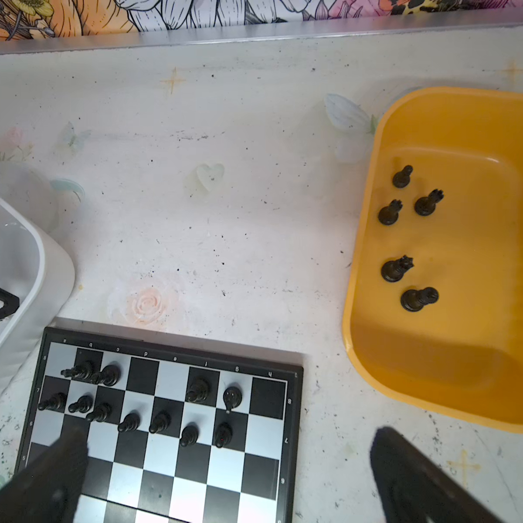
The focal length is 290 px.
If you swept your gaze across the photo from one side edge to the other, which edge, left or right, should you start from to reach the yellow tub at pixel (x=488, y=358) as early as possible?

right

If you stood in front of the camera, facing it, which way, right or left, would you turn your head to look straight at the board at pixel (x=151, y=480)?

right

